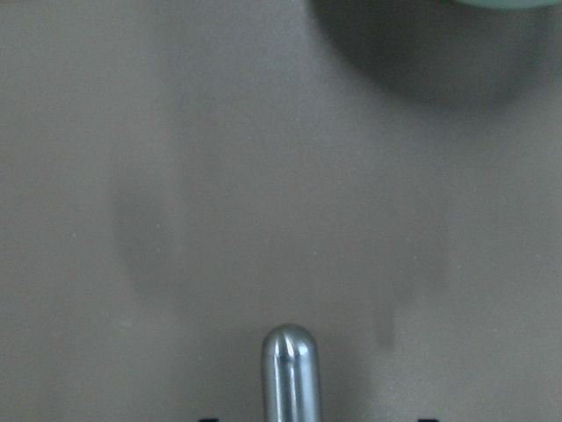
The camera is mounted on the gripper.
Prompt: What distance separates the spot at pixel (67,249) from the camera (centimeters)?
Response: 20.1 centimeters.

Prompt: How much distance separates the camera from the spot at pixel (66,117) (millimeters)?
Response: 197 millimeters.

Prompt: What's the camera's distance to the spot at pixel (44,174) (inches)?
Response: 7.9 inches.

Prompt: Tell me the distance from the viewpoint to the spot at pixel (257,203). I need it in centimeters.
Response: 19.2 centimeters.

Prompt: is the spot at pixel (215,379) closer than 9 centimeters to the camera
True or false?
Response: False.

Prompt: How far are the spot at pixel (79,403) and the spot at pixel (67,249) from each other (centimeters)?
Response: 7.9 centimeters.

